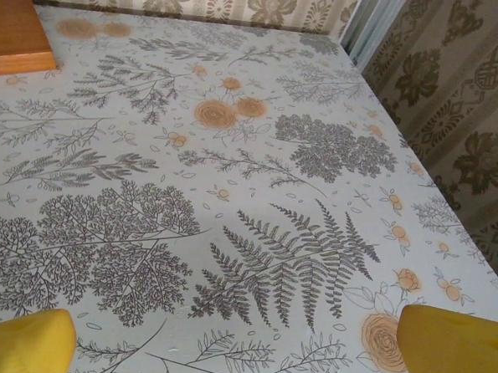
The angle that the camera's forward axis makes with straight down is 40 degrees.
